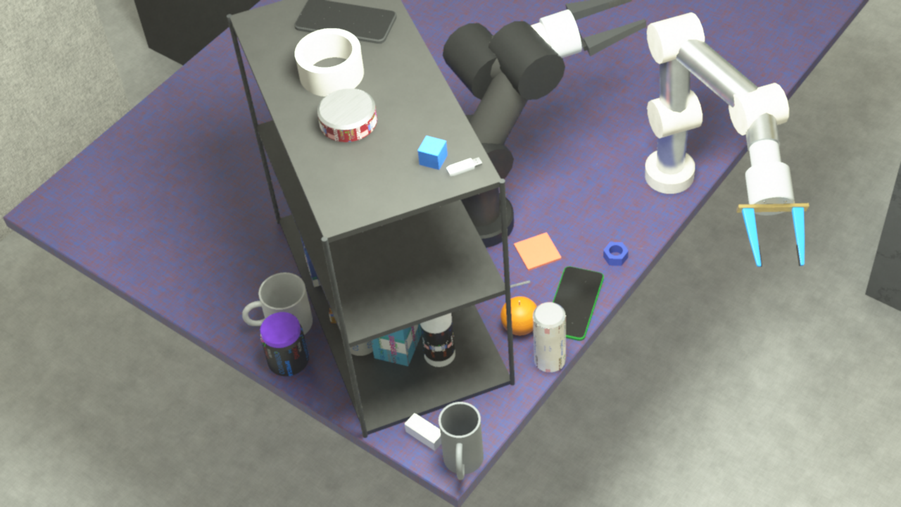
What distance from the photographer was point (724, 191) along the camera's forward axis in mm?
3707

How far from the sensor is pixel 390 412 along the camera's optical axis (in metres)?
2.314

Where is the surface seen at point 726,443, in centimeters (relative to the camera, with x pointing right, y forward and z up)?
(63.7, 321.6, -44.0)

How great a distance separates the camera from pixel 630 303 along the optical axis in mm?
3490

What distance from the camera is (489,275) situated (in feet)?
7.118

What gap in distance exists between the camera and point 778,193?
7.328 feet

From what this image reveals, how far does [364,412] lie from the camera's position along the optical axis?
2318mm

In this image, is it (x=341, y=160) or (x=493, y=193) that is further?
(x=493, y=193)

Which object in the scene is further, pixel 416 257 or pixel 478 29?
pixel 478 29

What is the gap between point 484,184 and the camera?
77.06 inches

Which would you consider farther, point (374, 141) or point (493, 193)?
point (493, 193)

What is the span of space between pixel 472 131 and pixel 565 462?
1377mm

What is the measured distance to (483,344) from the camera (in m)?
2.391

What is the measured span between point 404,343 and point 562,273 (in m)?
0.341

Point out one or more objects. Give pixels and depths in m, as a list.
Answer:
- mug (282, 299): 2.470 m
- block (432, 153): 1.960 m

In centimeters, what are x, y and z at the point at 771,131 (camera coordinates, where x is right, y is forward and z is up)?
(52.9, 229.3, 20.1)

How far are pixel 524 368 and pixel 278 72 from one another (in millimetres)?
657

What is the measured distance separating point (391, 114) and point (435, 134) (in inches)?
3.18
